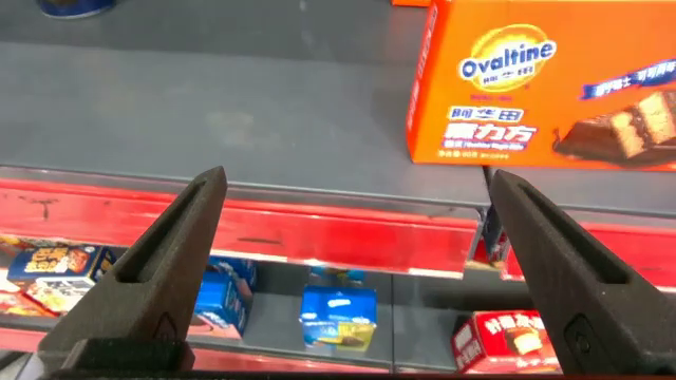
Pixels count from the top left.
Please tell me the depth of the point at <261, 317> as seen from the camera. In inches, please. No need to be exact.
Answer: 22 inches
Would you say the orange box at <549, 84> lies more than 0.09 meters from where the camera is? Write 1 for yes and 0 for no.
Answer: 1
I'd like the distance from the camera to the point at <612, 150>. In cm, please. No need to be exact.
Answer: 20 centimeters
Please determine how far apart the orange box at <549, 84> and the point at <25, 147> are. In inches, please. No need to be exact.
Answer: 12 inches
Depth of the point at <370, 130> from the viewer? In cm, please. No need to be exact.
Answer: 23 centimeters
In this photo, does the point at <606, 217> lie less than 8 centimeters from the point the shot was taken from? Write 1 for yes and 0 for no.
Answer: 0
